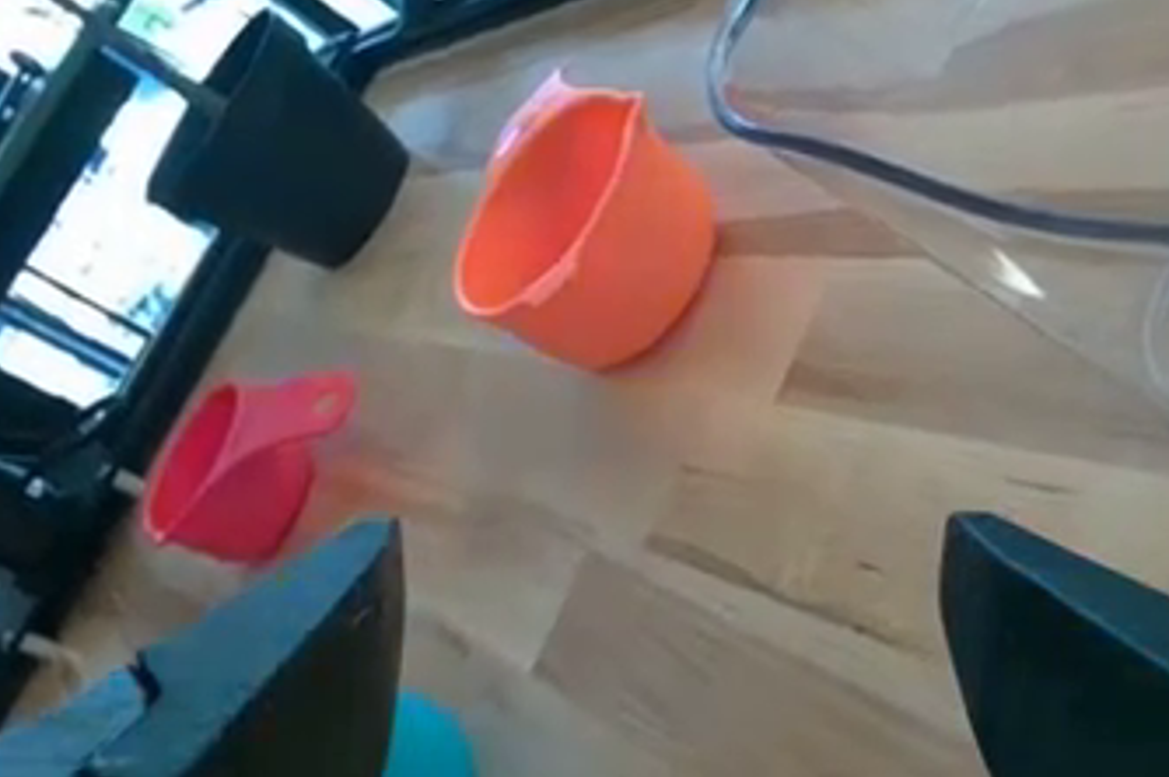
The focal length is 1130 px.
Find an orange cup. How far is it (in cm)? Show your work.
Location: (582, 260)
Edges: (541, 347), (647, 114)
Size in pixels = sqrt((647 - 541)^2 + (347 - 114)^2) = 256 px
Actual size: about 7.4 cm
Depth = focal length * actual size / size in pixels = 1130 * 7.4 / 256 = 32.7 cm
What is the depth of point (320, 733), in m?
0.08
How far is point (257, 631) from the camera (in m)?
0.08
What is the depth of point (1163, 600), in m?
0.09
